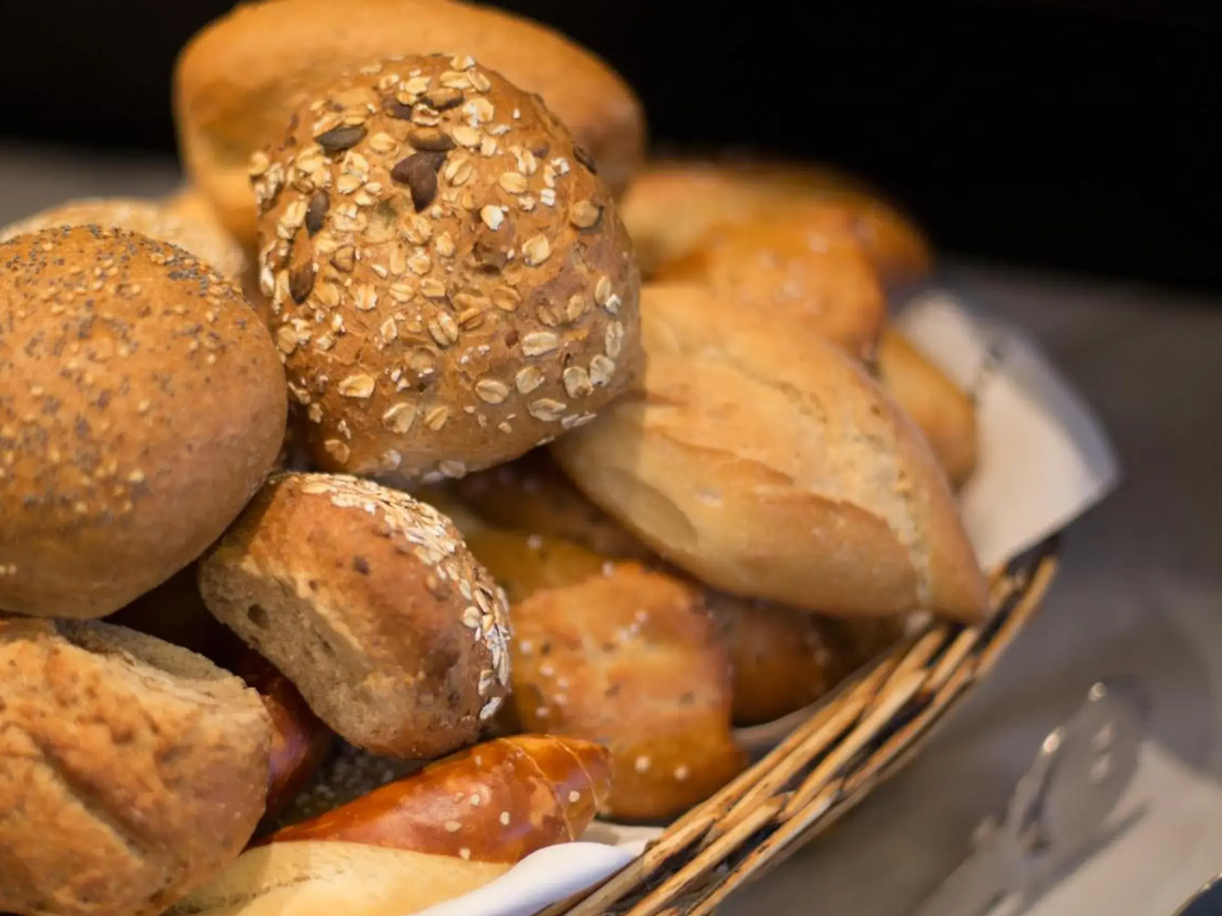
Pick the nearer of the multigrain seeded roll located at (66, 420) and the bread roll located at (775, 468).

Looks like the multigrain seeded roll.

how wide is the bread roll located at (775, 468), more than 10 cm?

No.

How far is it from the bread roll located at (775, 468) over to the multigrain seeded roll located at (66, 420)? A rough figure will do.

Somewhere around 0.17 m.

